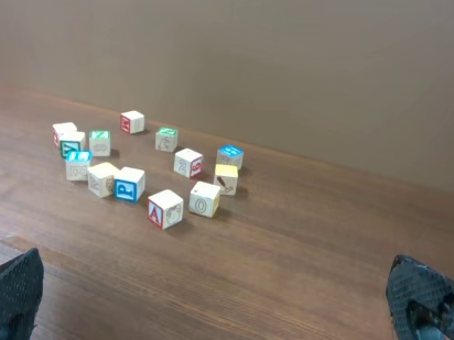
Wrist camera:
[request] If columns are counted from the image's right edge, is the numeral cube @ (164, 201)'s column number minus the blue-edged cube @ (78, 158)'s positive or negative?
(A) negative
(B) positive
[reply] (A) negative
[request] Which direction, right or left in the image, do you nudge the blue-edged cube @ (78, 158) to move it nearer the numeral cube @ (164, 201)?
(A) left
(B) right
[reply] (B) right
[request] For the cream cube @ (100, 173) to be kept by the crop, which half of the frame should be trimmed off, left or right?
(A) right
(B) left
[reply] (A) right
